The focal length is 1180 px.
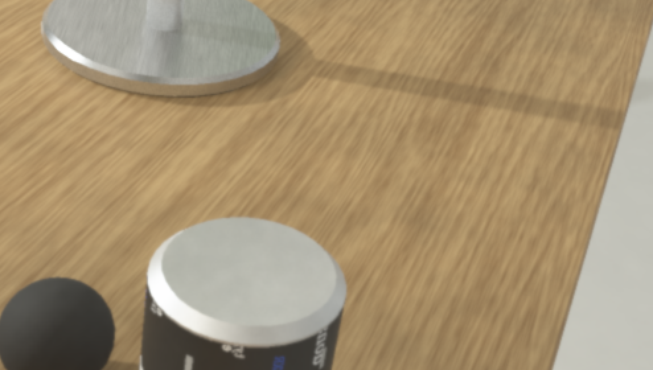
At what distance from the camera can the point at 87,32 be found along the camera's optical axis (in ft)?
2.448

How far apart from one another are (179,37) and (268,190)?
157 millimetres

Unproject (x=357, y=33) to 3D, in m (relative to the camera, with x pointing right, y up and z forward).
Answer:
(0.022, 0.108, 0.834)

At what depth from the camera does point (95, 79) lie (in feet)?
2.356

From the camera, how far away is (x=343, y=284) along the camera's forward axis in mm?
397

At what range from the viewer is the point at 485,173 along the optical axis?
2.298 ft

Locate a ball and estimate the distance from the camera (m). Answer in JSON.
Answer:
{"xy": [56, 334], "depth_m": 0.475}

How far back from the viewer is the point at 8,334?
0.480 metres

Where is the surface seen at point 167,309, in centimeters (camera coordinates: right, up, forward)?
(-5.0, -3.9, 37.5)

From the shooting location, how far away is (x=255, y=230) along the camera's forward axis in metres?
0.411

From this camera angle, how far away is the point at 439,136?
72.9 centimetres

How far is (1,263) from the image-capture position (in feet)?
1.867
